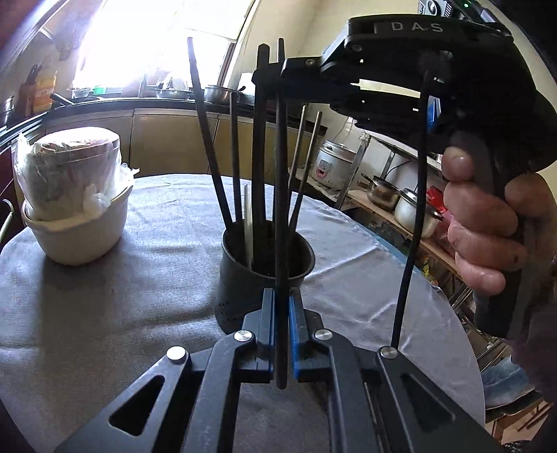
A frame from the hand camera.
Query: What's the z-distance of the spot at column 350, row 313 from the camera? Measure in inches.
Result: 11 in
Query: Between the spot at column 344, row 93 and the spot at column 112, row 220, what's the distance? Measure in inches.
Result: 10 in
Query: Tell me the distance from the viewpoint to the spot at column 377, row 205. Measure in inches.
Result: 34 in
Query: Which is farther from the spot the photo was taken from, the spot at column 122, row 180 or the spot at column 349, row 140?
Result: the spot at column 349, row 140
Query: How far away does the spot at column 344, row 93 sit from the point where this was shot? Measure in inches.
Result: 4 in
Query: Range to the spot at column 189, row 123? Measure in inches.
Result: 32 in
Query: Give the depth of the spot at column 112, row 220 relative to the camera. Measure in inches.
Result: 8 in
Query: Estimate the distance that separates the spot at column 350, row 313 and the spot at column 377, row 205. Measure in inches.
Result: 29 in
